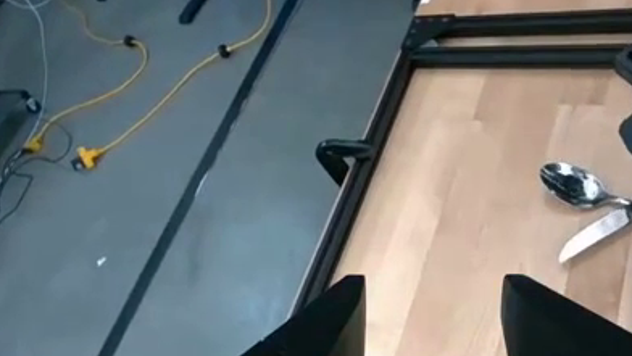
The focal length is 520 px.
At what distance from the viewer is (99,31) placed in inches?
138.60

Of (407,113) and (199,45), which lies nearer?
(407,113)

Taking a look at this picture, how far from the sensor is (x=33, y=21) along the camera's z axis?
4.084 metres

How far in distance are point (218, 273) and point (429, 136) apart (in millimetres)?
1438

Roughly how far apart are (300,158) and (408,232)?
1513mm

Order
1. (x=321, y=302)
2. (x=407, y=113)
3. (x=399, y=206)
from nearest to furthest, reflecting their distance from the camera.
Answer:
1. (x=321, y=302)
2. (x=399, y=206)
3. (x=407, y=113)

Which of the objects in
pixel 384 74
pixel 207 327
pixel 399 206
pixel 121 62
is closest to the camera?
pixel 399 206

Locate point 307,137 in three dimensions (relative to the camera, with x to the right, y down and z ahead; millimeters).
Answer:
(-30, -159, 2120)

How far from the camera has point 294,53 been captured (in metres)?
2.478

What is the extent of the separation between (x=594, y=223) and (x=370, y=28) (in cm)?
198.8

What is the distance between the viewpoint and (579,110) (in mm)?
559

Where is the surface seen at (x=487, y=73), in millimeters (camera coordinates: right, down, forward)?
(218, -132, 650)

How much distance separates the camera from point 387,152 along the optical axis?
650mm

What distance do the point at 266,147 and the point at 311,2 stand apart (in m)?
0.899

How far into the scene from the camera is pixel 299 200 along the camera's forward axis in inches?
76.81

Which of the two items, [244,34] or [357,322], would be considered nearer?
[357,322]

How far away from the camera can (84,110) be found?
9.959 feet

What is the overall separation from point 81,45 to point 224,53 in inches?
51.26

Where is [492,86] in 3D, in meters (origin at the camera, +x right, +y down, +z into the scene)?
(0.219, -0.114, 0.635)

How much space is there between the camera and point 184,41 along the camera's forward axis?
2.985 meters

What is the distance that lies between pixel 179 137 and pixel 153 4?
1318mm

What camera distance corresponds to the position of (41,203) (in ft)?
8.882
